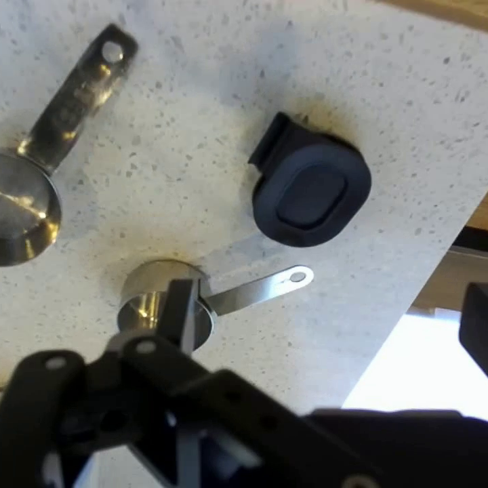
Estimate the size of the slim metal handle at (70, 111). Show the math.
Actual size ≈ 6.8 cm
Edge pixels: (35, 161), (125, 33)
Size in the image = √((125 - 35)² + (161 - 33)²) = 156 px
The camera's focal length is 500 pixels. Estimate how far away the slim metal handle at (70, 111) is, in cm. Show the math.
Distance from the camera = focal length · actual size / size in the image = 500 · 6.8 / 156 = 21.8 cm
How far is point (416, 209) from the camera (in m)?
0.280
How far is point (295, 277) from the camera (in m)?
0.277
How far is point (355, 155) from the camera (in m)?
0.238
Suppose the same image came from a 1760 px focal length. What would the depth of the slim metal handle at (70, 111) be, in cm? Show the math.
Distance from the camera = focal length · actual size / size in the image = 1760 · 6.8 / 156 = 76.7 cm
